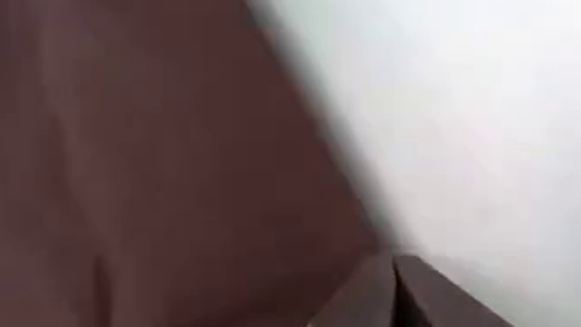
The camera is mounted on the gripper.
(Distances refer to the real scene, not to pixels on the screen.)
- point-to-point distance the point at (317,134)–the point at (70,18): 8 cm
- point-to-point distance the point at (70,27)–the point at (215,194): 7 cm
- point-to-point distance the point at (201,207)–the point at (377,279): 6 cm
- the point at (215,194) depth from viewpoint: 14 cm
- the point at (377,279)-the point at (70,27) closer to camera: the point at (377,279)
